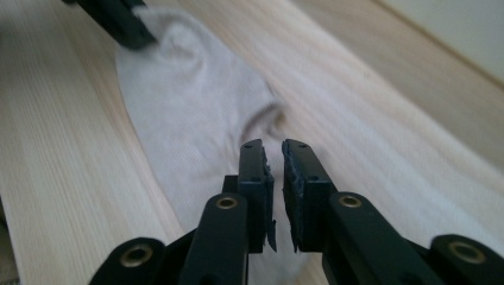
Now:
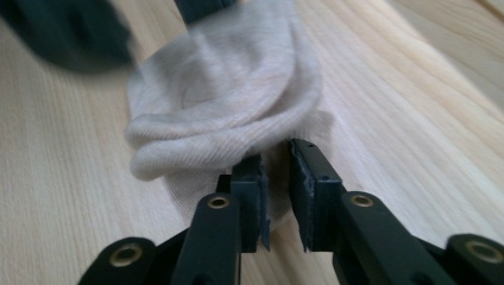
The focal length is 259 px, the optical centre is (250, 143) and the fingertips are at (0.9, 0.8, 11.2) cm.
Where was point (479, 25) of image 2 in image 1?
[359, 10]
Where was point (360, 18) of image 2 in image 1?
[267, 15]
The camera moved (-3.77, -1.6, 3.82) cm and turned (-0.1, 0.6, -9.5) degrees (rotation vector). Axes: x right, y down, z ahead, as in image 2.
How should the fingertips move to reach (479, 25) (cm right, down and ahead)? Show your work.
Same point in image 1: (359, 10)
Lens distortion: small
Without the rotation = (359, 10) rotated by (0.1, -0.6, 9.5) degrees = (376, 30)
Disparity in x = 376 - 479 = -103 px
Pixels from centre = 376 - 250 = 126 px
Depth = (focal length * move right - pixels from centre * move ahead) / disparity = (259 * (-3.77) - 126 * 3.82) / (-103) = (-976.43 - 481.32) / (-103) = -1457.75 / (-103) = 14.2 cm
Right of the camera = (x - centre x) * depth / focal length = (479 - 250) * 14.2 / 259 = 12.6 cm
Down from the camera = (y - centre y) * depth / focal length = (25 - 143) * 14.2 / 259 = -6.5 cm
Offset = (right, down, depth) - fingertips = (12.6, -6.5, 14.2) - (0.9, 0.8, 11.2) = (11.7, -7.3, 3.0) cm
Between the fingers? no
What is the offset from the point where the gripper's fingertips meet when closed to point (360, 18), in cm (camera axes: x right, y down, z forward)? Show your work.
Same point in image 1: (267, 15)
Lens distortion: small
Without the rotation = (267, 15) rotated by (0.1, -0.6, 9.5) degrees = (285, 19)
Disparity in x = 285 - 360 = -75 px
Pixels from centre = 285 - 250 = 35 px
Depth = (focal length * move right - pixels from centre * move ahead) / disparity = (259 * (-3.77) - 35 * 3.82) / (-75) = (-976.43 - 133.7) / (-75) = -1110.13 / (-75) = 14.8 cm
Right of the camera = (x - centre x) * depth / focal length = (360 - 250) * 14.8 / 259 = 6.3 cm
Down from the camera = (y - centre y) * depth / focal length = (18 - 143) * 14.8 / 259 = -7.1 cm
Offset = (right, down, depth) - fingertips = (6.3, -7.1, 14.8) - (0.9, 0.8, 11.2) = (5.4, -7.9, 3.6) cm
Between the fingers? no
